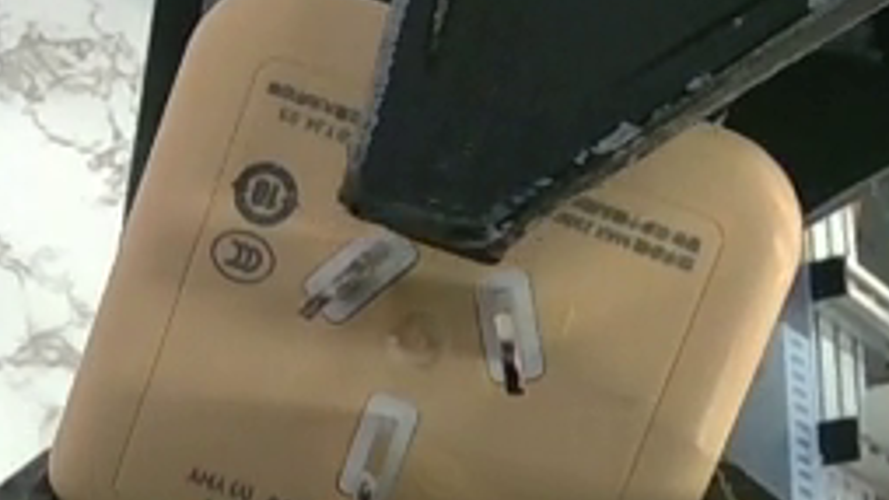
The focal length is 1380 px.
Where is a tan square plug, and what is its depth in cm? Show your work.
Pixel: (418, 459)
Endpoints: (124, 243), (715, 462)
Apparent span = sqrt((715 - 124)^2 + (462 - 243)^2) = 630 px
Physical span: about 5.5 cm
Distance = focal length * physical span / apparent span = 1380 * 5.5 / 630 = 12.0 cm
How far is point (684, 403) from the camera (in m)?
0.118
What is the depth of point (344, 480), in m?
0.119
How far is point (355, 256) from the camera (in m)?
0.117
